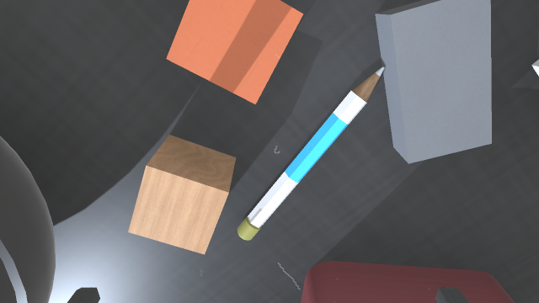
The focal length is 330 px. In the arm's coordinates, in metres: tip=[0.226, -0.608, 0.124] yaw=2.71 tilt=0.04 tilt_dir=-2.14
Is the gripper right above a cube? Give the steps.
Cube: pixel (183, 194)
Going straight down, the gripper lands at: (267, 204)
Offset right in the picture ≈ -0.029 m
Offset up in the picture ≈ 0.017 m
Picture right, in the arm's axes = (cos(yaw), sin(yaw)) = (cos(2.71), sin(2.71)) = (-0.908, 0.418)
Picture up, in the arm's axes = (-sin(yaw), cos(yaw)) = (-0.418, -0.908)
Move = offset right × picture right + offset up × picture up = -0.029 × (-0.908, 0.418) + 0.017 × (-0.418, -0.908) = (0.019, -0.028) m
New position = tip + move = (0.226, -0.608) + (0.019, -0.028) = (0.245, -0.636) m
Distance to move = √(0.019² + (-0.028)²) = 0.034 m
Lined up (within 0.02 m)? 0.034 ≥ 0.02, so no
